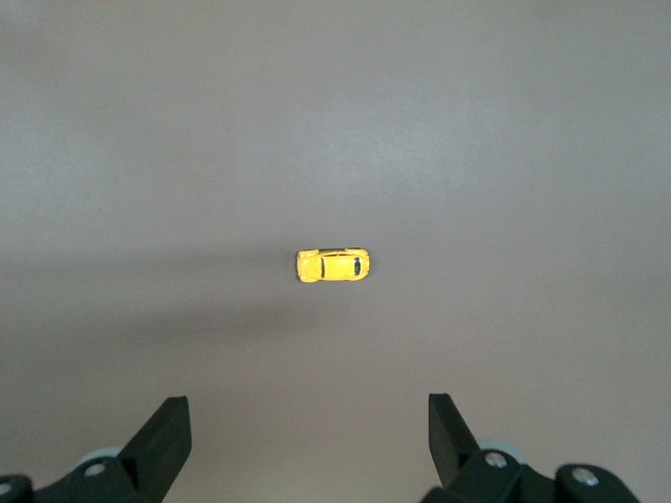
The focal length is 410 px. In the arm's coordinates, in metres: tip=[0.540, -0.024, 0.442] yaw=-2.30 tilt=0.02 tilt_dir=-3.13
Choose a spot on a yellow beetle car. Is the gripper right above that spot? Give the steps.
Yellow beetle car: pixel (341, 264)
Going straight down, the gripper lands at: (322, 255)
Offset right in the image ≈ 0.026 m
Offset up in the image ≈ -0.013 m
Image right, in the arm's axes = (cos(yaw), sin(yaw)) = (cos(-2.30), sin(-2.30)) = (-0.666, -0.746)
Image up, in the arm's axes = (-sin(yaw), cos(yaw)) = (0.746, -0.666)
Move = offset right × image right + offset up × image up = 0.026 × (-0.666, -0.746) + (-0.013) × (0.746, -0.666) = (-0.027, -0.011) m
Goal = tip + move = (0.540, -0.024) + (-0.027, -0.011) = (0.513, -0.035) m
Length of the move = √((-0.027)² + (-0.011)²) = 0.029 m
Lined up (within 0.02 m)? 0.029 ≥ 0.02, so no
